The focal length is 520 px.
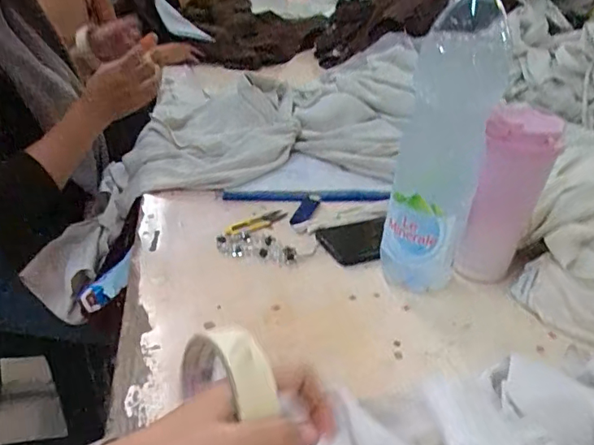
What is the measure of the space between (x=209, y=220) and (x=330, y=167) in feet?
0.77

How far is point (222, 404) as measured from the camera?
0.944 ft

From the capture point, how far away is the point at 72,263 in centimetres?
79.4

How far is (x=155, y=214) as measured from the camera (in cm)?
70.5

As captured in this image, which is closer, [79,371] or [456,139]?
[456,139]

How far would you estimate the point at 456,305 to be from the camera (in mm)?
588

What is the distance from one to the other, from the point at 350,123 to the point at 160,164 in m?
0.32

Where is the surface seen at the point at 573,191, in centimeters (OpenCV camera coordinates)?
(31.6, -3.6, 62.7)

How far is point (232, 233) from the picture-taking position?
2.189ft

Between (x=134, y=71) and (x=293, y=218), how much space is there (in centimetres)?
28.9

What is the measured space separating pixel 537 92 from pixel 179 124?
2.204 feet

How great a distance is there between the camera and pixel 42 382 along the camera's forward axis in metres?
1.24

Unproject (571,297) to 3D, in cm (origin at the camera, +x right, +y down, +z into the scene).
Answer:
(28.5, 7.8, 56.8)

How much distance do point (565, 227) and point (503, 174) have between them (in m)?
0.14

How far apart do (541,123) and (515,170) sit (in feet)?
0.16

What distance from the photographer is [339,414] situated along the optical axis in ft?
1.32

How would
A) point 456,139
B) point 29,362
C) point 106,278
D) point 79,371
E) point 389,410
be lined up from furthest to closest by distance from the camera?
1. point 29,362
2. point 79,371
3. point 106,278
4. point 456,139
5. point 389,410

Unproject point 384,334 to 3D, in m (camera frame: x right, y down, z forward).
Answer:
(0.088, 0.113, 0.536)

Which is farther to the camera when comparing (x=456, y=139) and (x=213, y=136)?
(x=213, y=136)

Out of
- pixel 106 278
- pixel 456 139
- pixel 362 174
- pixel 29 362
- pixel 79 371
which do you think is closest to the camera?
pixel 456 139

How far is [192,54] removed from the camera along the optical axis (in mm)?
1283

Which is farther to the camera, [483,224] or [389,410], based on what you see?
[483,224]

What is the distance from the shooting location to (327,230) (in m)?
0.69
